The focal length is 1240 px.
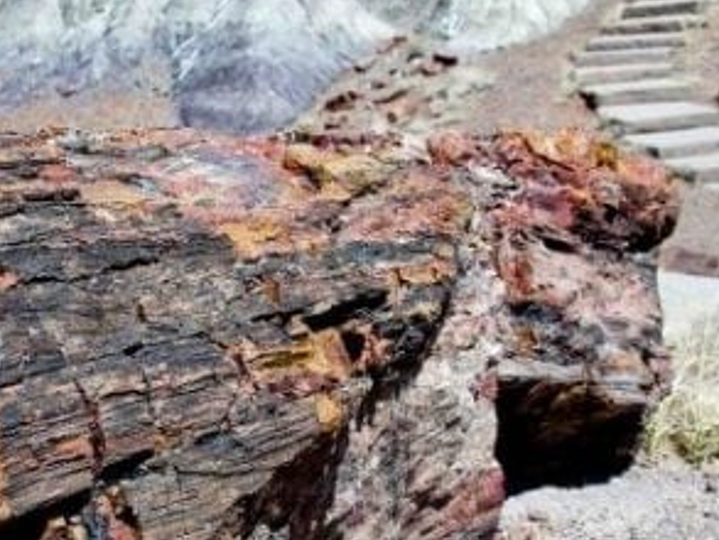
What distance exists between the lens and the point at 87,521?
2373mm

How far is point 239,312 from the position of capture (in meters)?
2.83

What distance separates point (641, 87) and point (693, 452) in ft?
42.7

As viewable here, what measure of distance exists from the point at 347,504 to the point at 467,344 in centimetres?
76

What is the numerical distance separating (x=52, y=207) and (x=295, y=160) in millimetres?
1084

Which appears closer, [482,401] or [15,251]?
[15,251]

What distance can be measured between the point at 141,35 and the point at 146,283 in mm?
22109

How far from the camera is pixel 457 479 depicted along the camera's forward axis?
150 inches

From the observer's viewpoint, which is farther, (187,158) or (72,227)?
(187,158)

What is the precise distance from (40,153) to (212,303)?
2.15 feet

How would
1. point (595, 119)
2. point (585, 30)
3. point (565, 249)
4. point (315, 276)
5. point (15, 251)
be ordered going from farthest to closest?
1. point (585, 30)
2. point (595, 119)
3. point (565, 249)
4. point (315, 276)
5. point (15, 251)

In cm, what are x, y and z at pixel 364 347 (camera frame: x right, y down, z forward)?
(1, 20, 315)

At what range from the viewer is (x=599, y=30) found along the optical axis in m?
21.0

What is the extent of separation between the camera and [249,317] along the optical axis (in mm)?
2843

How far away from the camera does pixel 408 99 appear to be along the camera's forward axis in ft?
65.6

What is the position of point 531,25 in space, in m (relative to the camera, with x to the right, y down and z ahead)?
(2.82, -4.04, 21.70)

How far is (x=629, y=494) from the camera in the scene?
203 inches

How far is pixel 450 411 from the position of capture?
374cm

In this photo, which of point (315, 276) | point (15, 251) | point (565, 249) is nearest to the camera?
point (15, 251)

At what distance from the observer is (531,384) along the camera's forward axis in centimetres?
483

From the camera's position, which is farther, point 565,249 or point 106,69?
point 106,69

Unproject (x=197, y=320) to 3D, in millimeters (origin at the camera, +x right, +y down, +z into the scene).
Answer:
(-360, 111, 2733)

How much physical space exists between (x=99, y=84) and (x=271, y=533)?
2159cm
